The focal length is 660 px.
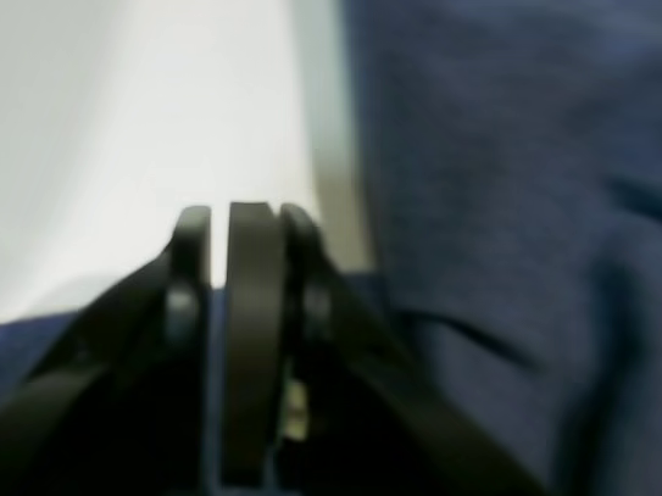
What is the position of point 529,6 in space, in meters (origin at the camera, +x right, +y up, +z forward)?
(0.056, 0.069, 0.204)

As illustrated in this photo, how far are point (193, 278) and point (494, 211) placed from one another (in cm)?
10.4

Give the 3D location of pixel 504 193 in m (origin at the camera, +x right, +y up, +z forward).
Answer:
(0.044, 0.014, 0.182)

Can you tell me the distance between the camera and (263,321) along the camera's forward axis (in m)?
0.094

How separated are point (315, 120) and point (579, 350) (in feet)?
0.308

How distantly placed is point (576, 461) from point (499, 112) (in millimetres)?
94

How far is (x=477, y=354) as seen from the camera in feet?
0.543

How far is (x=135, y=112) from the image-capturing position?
0.175 meters

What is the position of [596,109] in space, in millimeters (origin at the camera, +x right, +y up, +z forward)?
(73, 39, 199)

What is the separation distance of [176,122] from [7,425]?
0.124 metres

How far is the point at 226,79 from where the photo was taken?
0.608ft

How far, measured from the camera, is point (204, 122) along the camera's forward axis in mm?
180

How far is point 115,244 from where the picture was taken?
0.164 m

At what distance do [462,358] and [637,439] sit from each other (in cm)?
5.3

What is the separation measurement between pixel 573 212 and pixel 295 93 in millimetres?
83

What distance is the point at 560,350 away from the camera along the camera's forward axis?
0.581 ft

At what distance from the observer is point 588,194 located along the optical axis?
193 mm

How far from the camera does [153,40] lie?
0.595 feet
